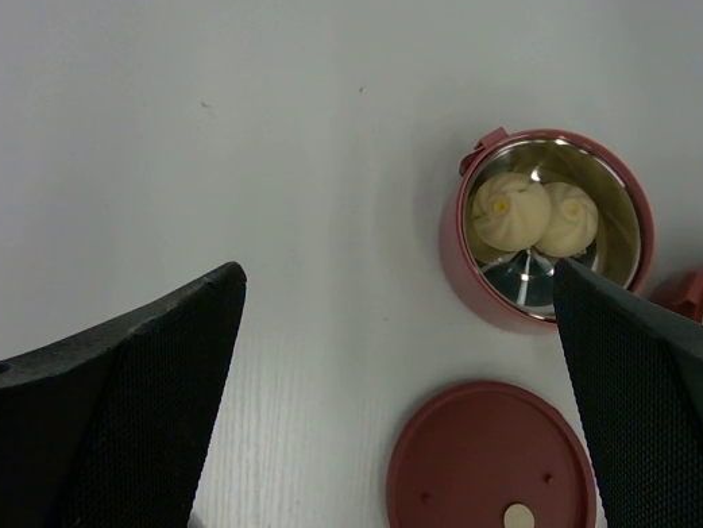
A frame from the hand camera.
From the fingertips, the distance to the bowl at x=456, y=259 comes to 22.8 cm.
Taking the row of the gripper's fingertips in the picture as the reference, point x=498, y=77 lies above it.
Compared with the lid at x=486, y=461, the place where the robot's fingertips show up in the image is higher.
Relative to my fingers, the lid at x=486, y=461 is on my right.
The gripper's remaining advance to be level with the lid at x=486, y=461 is 1.7 cm.
